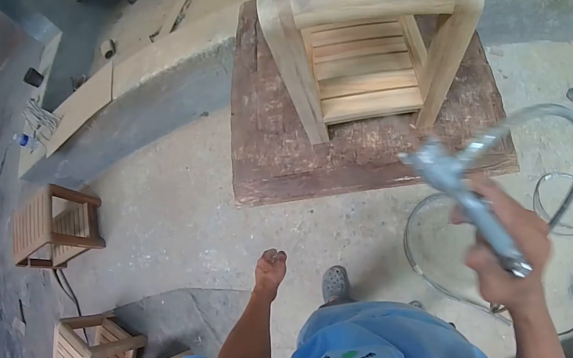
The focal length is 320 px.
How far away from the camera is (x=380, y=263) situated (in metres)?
1.288

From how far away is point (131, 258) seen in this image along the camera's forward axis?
1589 mm

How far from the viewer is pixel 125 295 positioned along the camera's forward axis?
1565 millimetres

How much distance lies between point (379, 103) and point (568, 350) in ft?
4.921

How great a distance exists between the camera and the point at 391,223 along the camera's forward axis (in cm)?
128.2

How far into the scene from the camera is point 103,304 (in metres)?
1.599

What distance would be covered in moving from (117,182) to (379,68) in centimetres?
159.4

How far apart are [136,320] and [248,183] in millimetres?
1247

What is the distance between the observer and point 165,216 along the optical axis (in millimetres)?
1588

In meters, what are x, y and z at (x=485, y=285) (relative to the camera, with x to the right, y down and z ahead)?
(0.149, 0.079, 0.198)

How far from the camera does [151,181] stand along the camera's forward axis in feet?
5.405

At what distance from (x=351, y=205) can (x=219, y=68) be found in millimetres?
834

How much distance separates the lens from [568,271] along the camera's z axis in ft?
3.284

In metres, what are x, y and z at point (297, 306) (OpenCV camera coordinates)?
(0.034, 0.542, 1.295)

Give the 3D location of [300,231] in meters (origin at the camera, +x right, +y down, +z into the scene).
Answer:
(0.062, 0.231, 1.398)

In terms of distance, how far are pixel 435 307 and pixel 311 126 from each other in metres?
1.019

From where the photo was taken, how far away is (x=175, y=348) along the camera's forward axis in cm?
143.2
